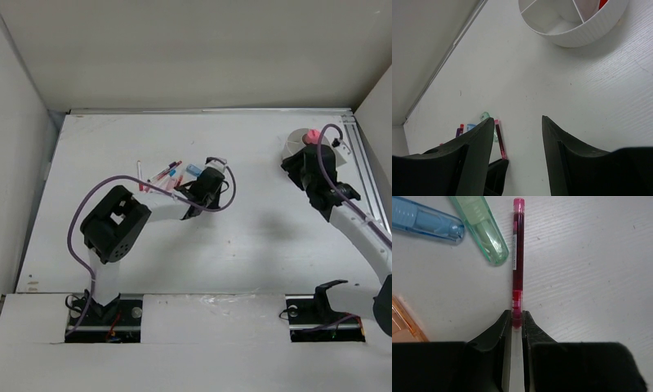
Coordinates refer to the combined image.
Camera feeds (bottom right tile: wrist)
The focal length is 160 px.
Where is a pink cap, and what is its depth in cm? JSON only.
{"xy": [519, 205], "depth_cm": 13.7}
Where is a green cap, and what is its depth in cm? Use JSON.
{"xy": [481, 229], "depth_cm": 13.5}
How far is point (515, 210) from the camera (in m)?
0.139
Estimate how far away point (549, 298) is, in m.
0.157
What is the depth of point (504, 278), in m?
0.150
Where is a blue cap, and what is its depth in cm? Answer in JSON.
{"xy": [430, 222], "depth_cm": 13.0}
